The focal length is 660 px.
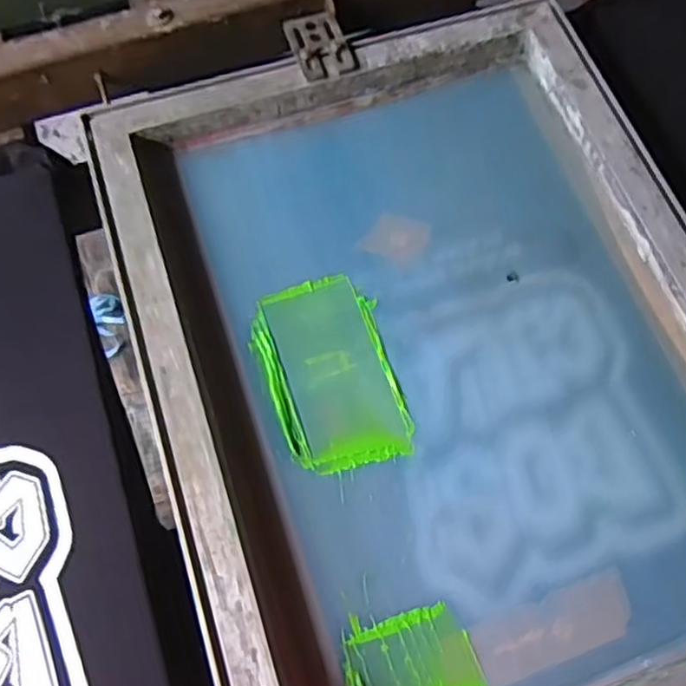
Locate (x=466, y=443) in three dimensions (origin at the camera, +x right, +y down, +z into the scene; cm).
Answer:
(10.3, 8.4, 53.0)

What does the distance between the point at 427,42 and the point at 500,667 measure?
22.88 inches

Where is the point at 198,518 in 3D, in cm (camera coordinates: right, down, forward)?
(-10.3, 13.1, 48.8)

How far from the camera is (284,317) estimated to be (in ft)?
1.947

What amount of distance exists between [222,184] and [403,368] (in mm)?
259

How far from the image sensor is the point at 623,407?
0.521m

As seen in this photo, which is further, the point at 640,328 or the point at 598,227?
the point at 598,227

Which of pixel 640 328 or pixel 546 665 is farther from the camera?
pixel 640 328

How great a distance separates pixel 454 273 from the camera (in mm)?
605

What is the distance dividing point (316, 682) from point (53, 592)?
0.736 ft

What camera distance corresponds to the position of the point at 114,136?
687 mm

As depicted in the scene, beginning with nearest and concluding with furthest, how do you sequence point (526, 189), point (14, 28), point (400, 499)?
point (400, 499)
point (526, 189)
point (14, 28)

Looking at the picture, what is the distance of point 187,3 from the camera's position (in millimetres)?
747

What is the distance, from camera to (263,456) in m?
0.530

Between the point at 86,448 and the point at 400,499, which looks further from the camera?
the point at 86,448

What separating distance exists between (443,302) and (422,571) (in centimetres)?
24.1

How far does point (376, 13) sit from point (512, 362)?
40.6 centimetres

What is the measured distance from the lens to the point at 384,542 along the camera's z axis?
0.487m

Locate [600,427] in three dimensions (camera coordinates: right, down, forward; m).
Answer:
(0.216, 0.070, 0.518)

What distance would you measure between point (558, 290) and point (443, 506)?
0.728ft

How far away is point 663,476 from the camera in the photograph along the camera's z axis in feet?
1.583

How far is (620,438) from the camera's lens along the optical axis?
1.667 feet

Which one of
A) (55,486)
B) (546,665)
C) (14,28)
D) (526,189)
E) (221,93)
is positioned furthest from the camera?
(14,28)
